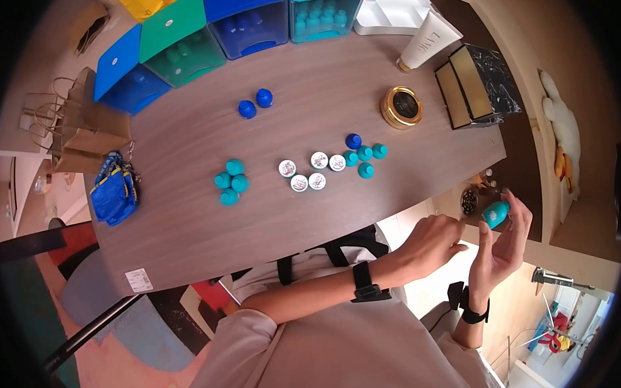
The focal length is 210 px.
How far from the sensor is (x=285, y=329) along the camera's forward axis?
29.4cm

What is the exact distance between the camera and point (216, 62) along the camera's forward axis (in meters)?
0.30

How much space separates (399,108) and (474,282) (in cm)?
29.2

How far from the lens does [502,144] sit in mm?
352

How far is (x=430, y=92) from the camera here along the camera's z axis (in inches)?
13.14

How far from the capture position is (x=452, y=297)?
28.5 cm

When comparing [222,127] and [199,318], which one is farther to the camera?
[199,318]

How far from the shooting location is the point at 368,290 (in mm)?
258

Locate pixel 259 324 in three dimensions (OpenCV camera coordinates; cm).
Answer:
(-7.4, 19.2, 25.9)

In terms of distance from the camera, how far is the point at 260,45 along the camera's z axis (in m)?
0.30

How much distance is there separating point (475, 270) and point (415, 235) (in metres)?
0.11

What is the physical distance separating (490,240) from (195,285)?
1.09m

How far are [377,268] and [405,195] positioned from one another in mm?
148

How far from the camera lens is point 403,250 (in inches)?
11.12

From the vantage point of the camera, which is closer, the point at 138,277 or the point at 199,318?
the point at 138,277

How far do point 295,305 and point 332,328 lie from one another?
0.270 ft

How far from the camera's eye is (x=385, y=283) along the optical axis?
0.26 meters

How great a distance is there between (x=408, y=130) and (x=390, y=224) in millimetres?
853

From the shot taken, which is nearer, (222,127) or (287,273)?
(222,127)

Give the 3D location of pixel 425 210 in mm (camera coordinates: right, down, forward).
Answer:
(645, 93, 1056)

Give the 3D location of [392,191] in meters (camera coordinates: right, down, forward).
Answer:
(0.142, -0.004, 0.345)
